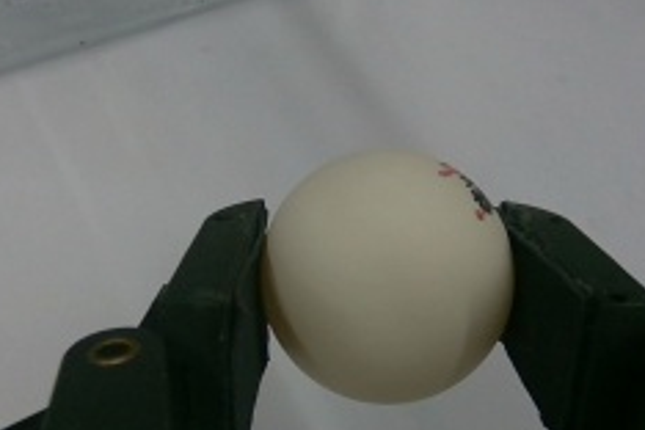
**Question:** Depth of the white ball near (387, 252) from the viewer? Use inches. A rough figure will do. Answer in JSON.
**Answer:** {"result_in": 3}

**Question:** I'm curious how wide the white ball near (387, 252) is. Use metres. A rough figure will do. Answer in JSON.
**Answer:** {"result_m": 0.03}

